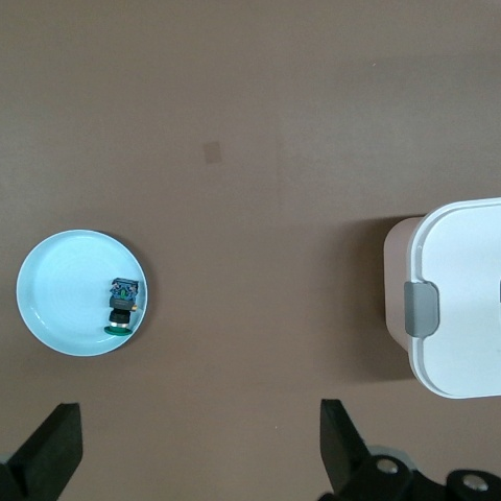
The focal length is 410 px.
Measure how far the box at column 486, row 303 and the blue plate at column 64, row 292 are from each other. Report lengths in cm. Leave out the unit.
55.5

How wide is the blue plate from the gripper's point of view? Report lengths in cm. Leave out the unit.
18.6

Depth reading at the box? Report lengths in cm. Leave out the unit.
46.6

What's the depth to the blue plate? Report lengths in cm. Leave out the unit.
59.0

